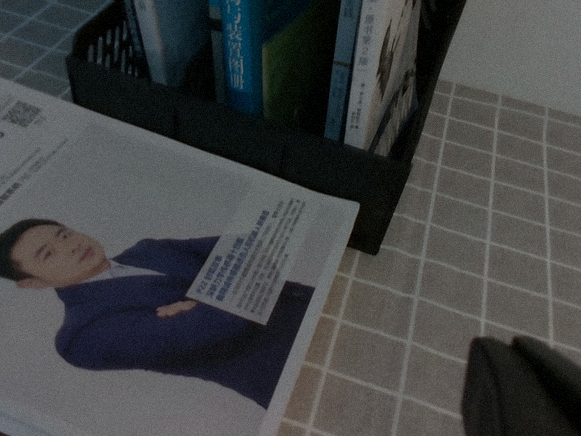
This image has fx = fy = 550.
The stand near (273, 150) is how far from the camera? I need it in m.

Roughly 0.383 metres

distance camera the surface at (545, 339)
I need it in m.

Roughly 0.397 metres

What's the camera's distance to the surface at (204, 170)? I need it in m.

Roughly 0.394 metres

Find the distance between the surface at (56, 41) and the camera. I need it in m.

Roughly 0.538 metres

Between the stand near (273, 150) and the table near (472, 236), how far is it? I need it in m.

Roughly 0.186 metres

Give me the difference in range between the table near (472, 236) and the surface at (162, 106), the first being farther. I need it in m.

Roughly 0.065 metres

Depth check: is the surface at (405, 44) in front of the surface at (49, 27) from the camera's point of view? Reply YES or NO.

YES

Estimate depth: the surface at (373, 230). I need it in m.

Roughly 0.408 metres

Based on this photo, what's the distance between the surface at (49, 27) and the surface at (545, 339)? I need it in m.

Roughly 0.527 metres

